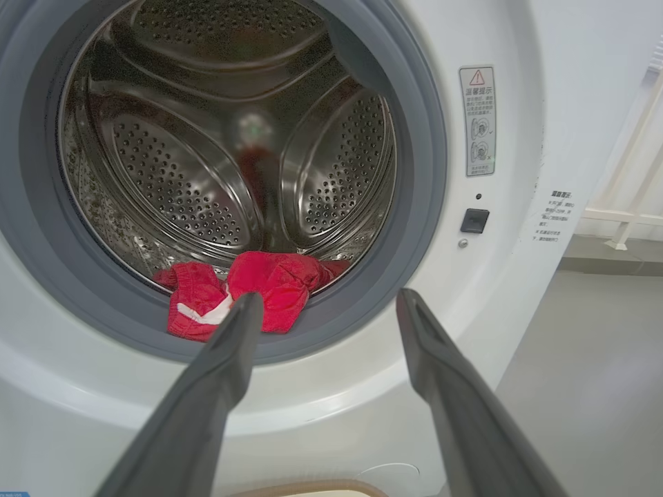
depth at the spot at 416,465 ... 0.425 m.
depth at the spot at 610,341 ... 0.946 m.
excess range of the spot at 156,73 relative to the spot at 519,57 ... 0.282 m.
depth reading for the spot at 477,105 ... 0.248 m.
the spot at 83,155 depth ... 0.499 m.
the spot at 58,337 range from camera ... 0.276 m.
